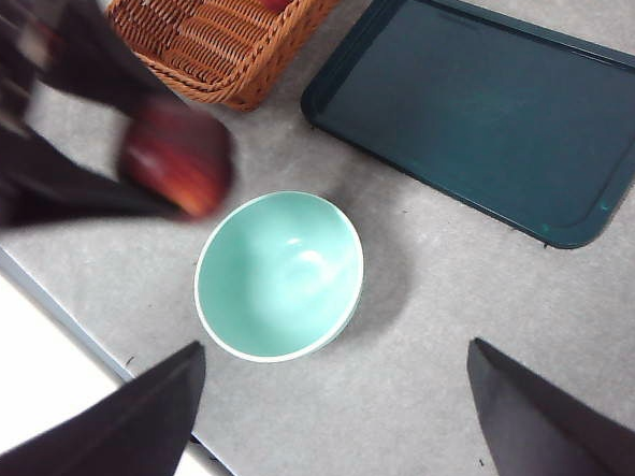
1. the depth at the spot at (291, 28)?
Depth: 0.403 m.
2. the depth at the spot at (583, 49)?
Depth: 0.377 m.
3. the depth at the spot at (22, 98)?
Depth: 0.193 m.
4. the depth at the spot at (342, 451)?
Depth: 0.325 m.
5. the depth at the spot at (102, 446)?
Depth: 0.080 m.
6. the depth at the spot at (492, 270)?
Depth: 0.340 m.
